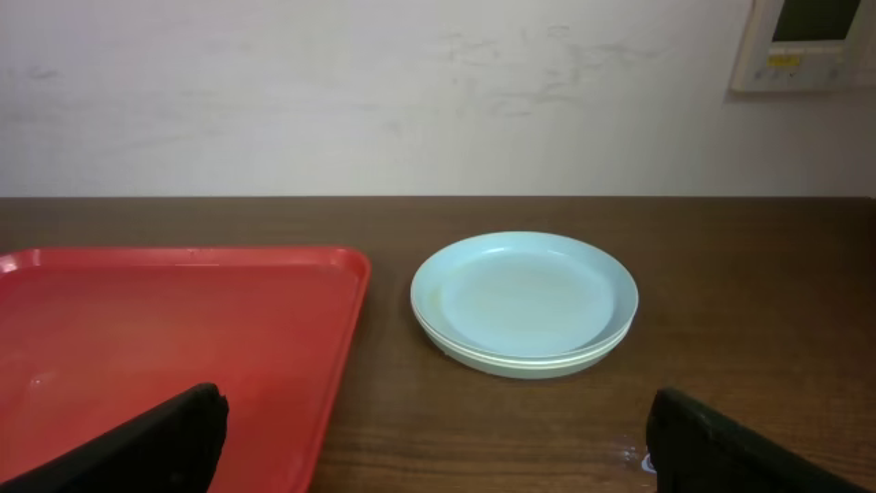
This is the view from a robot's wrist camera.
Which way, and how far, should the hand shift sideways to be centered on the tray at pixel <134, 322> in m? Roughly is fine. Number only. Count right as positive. -0.27
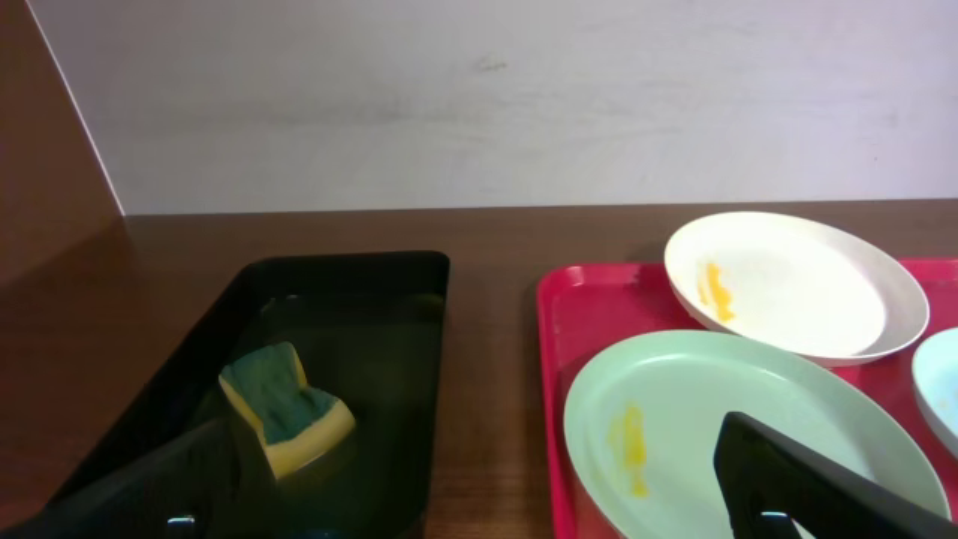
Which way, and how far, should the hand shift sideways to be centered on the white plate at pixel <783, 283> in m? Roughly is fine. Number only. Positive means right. +0.26
